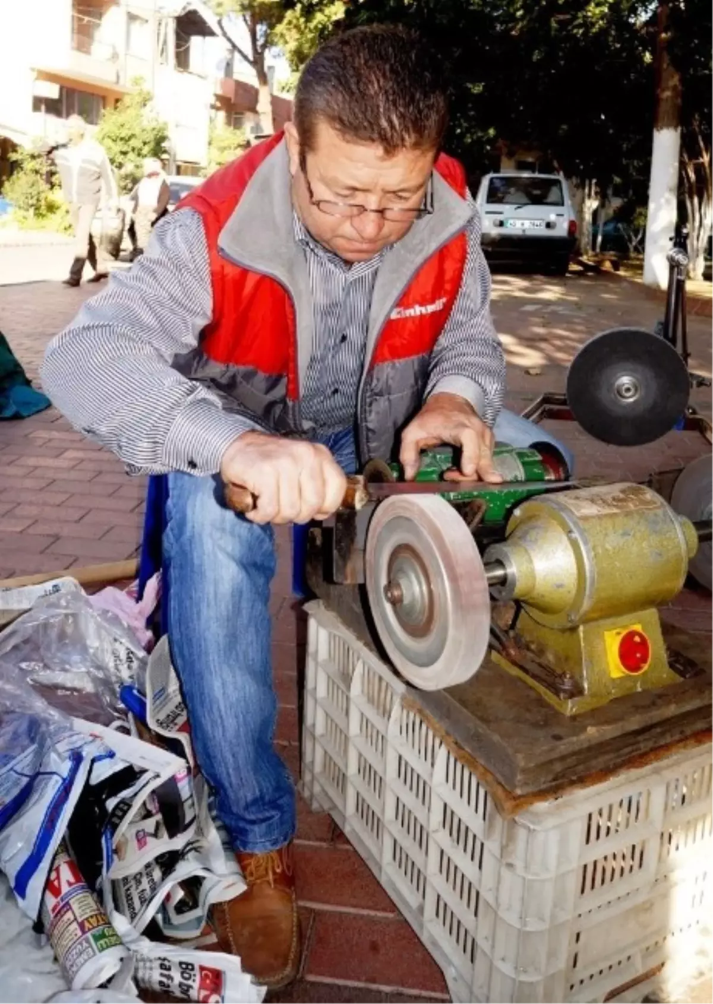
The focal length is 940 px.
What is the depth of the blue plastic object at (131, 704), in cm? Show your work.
Endpoints: (121, 685), (146, 724)
Physical size ~ 10.6 cm
Size in the image = sqrt((146 - 121)**2 + (724 - 685)**2) = 46 px
Depth = focal length * physical size / size in the image = 940 * 10.6 / 46 = 216.6 cm
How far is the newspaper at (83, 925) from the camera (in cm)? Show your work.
Endpoints: (53, 860), (113, 980)
Physical size ~ 23.1 cm
Size in the image = sqrt((113 - 53)**2 + (980 - 860)**2) = 134 px
Depth = focal length * physical size / size in the image = 940 * 23.1 / 134 = 162.0 cm
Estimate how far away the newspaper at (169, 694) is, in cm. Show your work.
Endpoints: (166, 635), (187, 759)
Physical size ~ 27.0 cm
Size in the image = sqrt((187 - 166)**2 + (759 - 635)**2) = 126 px
Depth = focal length * physical size / size in the image = 940 * 27.0 / 126 = 201.4 cm
